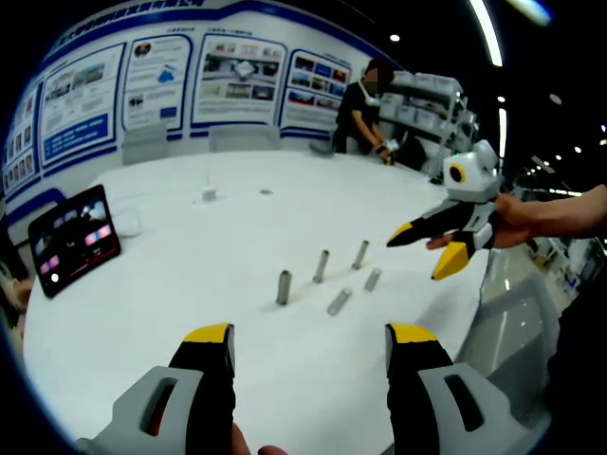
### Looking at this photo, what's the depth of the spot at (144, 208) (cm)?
~39.4cm

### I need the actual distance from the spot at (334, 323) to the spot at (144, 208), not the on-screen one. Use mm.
~513mm

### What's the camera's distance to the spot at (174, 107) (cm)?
~134.5cm

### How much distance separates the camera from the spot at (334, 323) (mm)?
~251mm

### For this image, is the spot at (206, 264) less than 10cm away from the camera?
nope

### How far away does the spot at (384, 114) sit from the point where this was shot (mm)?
~2381mm

